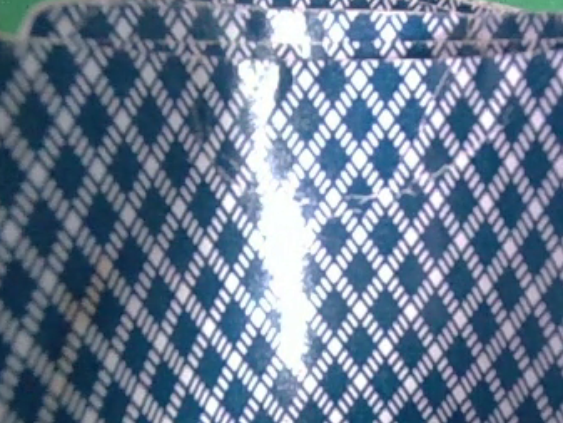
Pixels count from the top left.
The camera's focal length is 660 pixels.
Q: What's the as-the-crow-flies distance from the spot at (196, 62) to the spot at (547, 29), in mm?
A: 27 millimeters
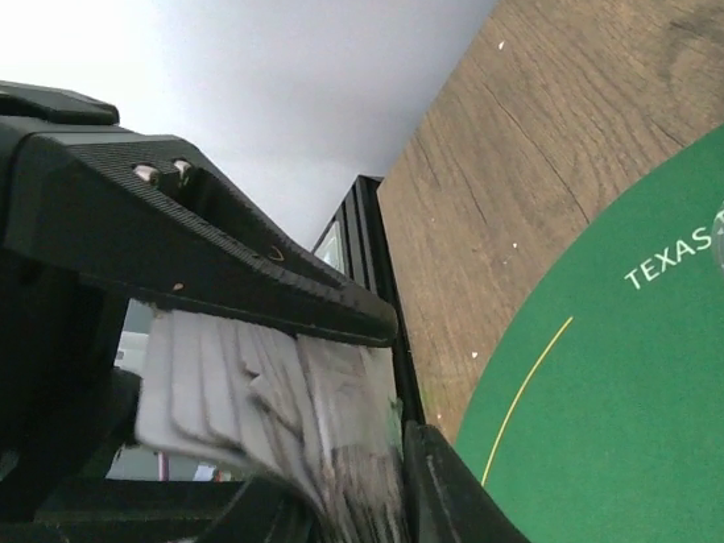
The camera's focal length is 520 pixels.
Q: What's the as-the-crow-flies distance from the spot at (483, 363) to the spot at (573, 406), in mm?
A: 83 millimeters
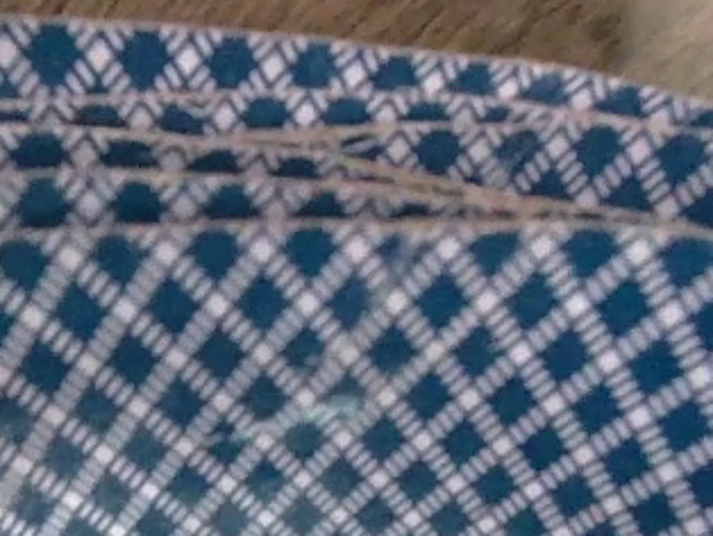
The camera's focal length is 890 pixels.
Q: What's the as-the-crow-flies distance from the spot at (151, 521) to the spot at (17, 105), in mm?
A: 28 millimeters
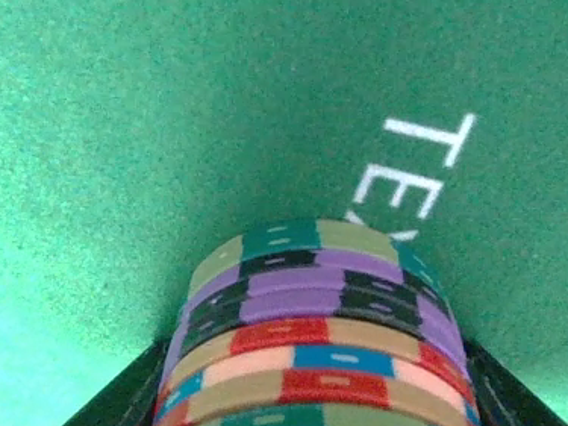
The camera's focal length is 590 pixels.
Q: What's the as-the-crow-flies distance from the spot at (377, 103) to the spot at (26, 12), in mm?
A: 40 millimeters
